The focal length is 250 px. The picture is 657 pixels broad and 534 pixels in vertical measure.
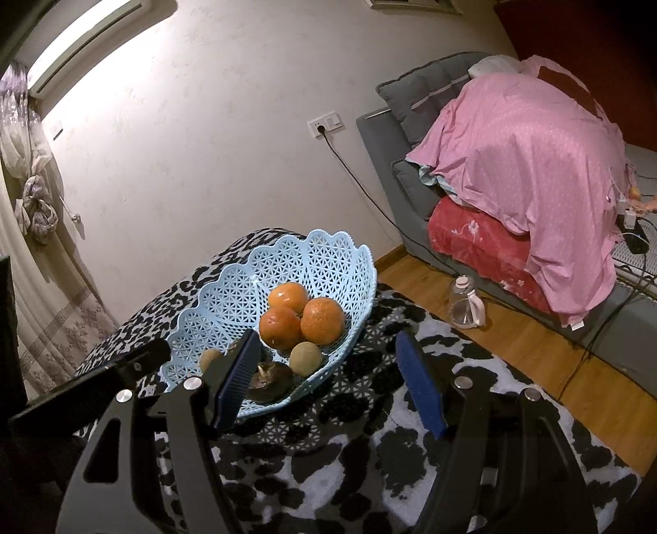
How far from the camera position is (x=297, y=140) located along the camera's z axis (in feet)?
3.724

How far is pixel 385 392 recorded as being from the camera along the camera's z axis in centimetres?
15.2

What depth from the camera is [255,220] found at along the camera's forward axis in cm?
119.2

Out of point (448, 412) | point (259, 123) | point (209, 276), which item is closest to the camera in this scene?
point (448, 412)

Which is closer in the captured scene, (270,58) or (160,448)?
(160,448)

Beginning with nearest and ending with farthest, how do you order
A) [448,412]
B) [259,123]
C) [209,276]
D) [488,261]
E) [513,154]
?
[448,412] < [209,276] < [513,154] < [488,261] < [259,123]

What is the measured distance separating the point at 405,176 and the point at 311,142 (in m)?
0.499

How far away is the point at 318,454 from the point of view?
0.428ft

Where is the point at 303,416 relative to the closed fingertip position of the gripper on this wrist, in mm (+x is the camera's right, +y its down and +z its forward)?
(-17, 70, 32)

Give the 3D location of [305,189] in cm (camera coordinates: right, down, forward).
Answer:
(-10.3, -40.0, 122.8)

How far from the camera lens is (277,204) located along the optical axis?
1203 mm

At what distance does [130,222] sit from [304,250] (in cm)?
117.4

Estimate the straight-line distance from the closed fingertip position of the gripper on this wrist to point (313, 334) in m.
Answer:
0.068

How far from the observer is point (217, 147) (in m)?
1.012

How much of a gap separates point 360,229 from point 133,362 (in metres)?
1.347

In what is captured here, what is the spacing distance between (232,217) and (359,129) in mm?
812

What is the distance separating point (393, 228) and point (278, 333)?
1371mm

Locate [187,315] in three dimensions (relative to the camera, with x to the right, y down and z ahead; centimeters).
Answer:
(-15.5, 5.2, 25.0)

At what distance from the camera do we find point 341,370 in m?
0.184

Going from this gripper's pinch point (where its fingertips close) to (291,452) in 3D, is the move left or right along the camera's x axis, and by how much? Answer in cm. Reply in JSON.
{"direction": "left", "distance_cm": 2.4}

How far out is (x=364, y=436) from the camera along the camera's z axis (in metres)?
0.130

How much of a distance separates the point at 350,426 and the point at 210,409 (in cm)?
10.8

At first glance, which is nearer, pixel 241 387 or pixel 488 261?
pixel 241 387

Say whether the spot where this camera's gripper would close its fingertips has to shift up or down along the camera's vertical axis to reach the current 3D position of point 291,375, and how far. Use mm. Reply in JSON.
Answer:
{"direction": "down", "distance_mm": 43}

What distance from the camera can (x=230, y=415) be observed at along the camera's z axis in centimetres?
7.4

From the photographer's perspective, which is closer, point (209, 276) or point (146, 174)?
point (209, 276)

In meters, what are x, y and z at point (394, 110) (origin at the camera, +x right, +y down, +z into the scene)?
(0.347, -0.798, 1.052)
